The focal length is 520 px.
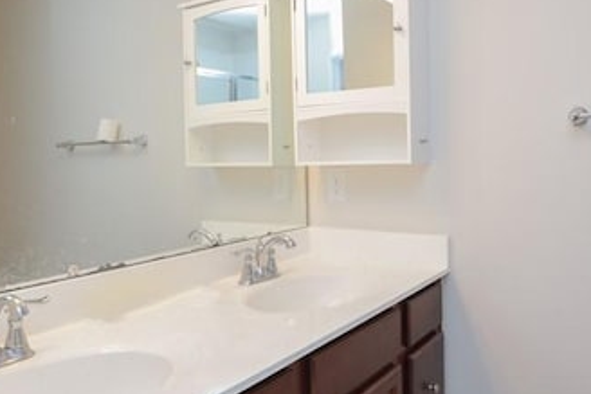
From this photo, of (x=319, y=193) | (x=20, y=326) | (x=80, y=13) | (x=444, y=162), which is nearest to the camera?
(x=20, y=326)

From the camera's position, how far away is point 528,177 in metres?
1.50

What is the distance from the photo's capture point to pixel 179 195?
1605 mm

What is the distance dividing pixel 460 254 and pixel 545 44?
702mm

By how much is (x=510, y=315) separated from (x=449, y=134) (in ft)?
1.98

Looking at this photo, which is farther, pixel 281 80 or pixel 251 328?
pixel 281 80

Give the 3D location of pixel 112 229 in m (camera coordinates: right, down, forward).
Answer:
(-0.47, 0.08, 1.43)

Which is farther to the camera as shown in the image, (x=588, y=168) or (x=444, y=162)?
(x=444, y=162)

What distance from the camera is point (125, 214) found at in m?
1.46

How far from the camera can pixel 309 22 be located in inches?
69.7

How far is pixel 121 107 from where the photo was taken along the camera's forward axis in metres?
1.45

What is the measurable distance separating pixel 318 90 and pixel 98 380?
3.56 feet

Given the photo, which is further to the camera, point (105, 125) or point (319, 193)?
point (319, 193)

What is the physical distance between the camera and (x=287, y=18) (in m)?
1.92

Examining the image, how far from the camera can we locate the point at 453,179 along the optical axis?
1.65 m

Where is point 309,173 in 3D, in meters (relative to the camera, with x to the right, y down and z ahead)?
(0.06, -0.09, 2.00)

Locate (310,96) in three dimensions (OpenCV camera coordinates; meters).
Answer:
(0.06, -0.35, 1.76)

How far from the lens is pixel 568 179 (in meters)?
1.43

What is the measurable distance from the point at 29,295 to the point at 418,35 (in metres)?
1.27

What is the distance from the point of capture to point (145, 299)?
1431 millimetres

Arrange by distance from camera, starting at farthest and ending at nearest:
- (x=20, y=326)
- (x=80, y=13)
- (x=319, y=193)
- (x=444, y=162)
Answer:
(x=319, y=193)
(x=444, y=162)
(x=80, y=13)
(x=20, y=326)

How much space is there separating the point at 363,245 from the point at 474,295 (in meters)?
0.42

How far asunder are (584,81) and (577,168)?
0.25m
